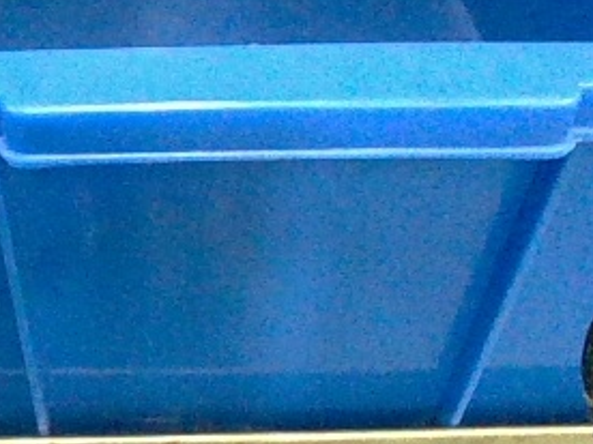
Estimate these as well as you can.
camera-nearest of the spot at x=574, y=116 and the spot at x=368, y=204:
The spot at x=574, y=116.
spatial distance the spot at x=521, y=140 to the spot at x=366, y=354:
0.101 metres.
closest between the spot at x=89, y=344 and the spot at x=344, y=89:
The spot at x=344, y=89.
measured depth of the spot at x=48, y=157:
0.172 metres.
